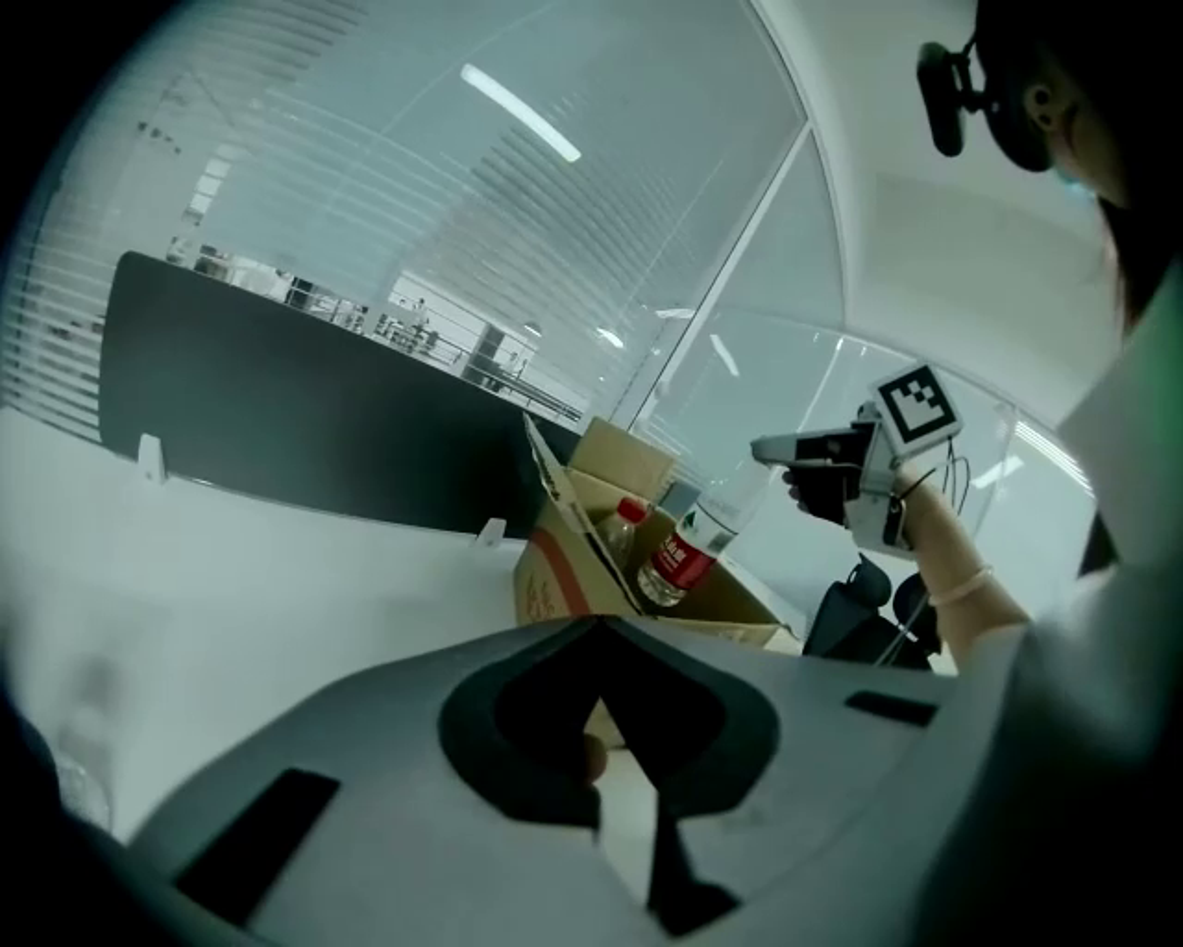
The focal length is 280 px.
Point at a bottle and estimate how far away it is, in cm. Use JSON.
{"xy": [725, 507], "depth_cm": 25.6}
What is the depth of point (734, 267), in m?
0.540
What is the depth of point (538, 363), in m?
0.461
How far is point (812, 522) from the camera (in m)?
1.282
